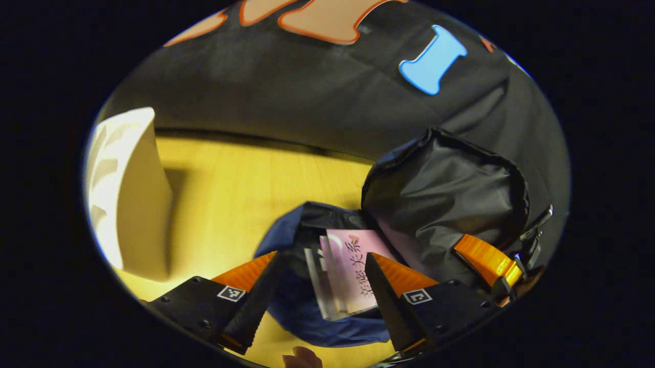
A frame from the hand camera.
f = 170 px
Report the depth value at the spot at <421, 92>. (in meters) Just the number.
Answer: 0.294
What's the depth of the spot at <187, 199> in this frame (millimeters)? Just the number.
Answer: 231
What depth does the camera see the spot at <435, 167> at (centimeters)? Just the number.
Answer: 16.1
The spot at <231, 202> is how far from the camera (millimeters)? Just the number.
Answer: 277
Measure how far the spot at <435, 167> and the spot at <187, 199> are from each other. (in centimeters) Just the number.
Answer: 40.8
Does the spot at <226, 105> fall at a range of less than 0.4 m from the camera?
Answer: Yes.
